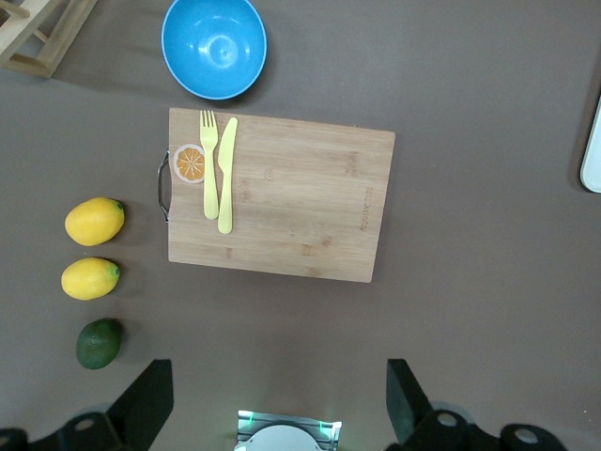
At which pixel can you see a lime, and how far away, in cm? Return JSON.
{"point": [99, 343], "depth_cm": 57.1}
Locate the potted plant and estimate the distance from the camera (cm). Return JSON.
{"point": null, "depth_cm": null}
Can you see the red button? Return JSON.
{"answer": false}
What's the camera depth reading for the wooden cutting board at <282, 197>, in cm? Return JSON.
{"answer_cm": 55.4}
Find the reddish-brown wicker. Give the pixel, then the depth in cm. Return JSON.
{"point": null, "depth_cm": null}
